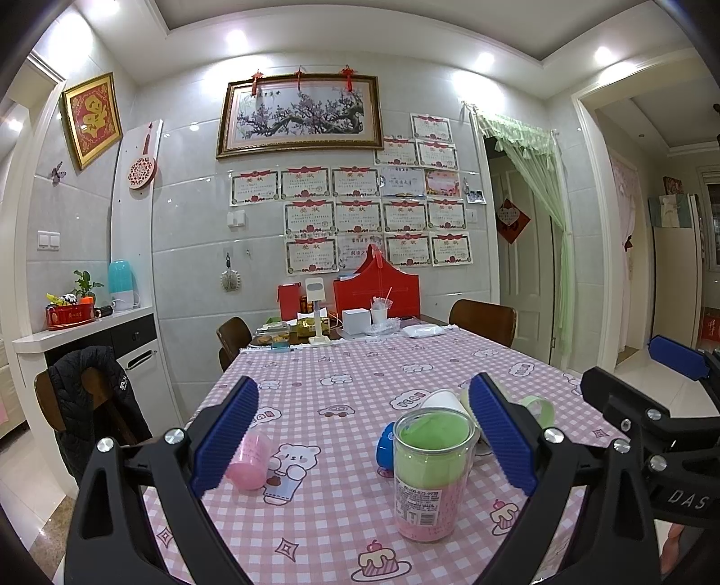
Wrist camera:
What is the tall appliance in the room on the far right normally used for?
Keeping food cold
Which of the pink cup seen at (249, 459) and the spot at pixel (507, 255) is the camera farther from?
The spot at pixel (507, 255)
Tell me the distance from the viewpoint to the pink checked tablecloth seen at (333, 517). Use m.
About 0.24m
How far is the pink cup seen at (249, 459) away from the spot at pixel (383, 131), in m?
About 1.69m
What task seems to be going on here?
The gripper seems to be picking up or placing cups and containers on a table.
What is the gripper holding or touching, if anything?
Nothing clearly; a clear container is between its jaws
